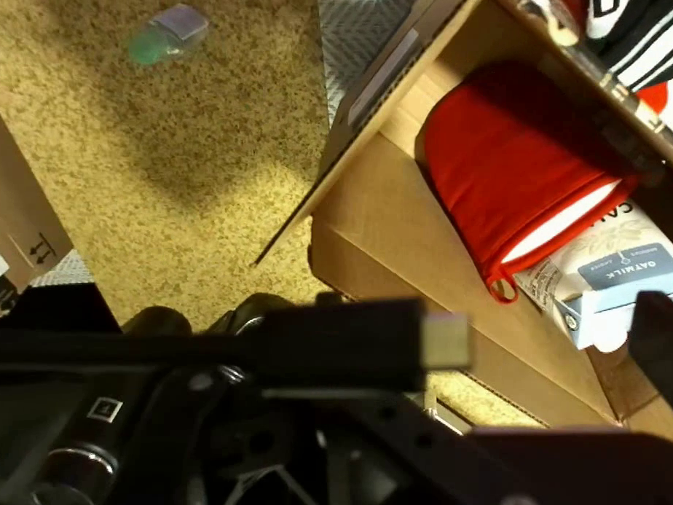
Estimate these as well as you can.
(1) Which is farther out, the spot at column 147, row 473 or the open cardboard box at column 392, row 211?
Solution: open cardboard box at column 392, row 211
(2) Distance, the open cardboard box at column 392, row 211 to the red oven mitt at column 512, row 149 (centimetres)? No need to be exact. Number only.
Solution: 12
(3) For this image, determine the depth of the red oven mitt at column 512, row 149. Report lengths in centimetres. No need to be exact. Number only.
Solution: 44
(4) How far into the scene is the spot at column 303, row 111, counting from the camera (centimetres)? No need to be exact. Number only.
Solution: 56
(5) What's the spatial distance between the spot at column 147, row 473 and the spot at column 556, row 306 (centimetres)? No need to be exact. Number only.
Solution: 40
